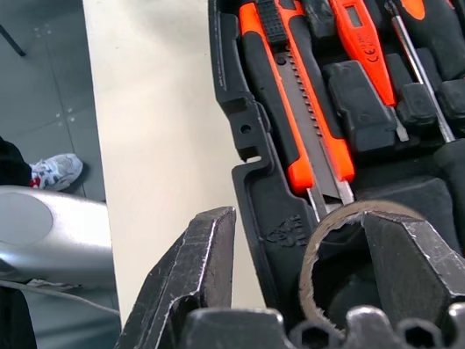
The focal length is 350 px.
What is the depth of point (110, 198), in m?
0.171
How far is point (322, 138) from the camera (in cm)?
16.0
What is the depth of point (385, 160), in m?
0.161
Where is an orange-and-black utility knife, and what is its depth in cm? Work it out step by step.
Pixel: (283, 69)
Edges: (268, 115), (328, 96)
Apparent size = √((328 − 268)² + (115 − 96)²) = 63 px
Actual size ≈ 3.1 cm
Distance from the camera = focal length × actual size / apparent size = 350 × 3.1 / 63 = 17.2 cm
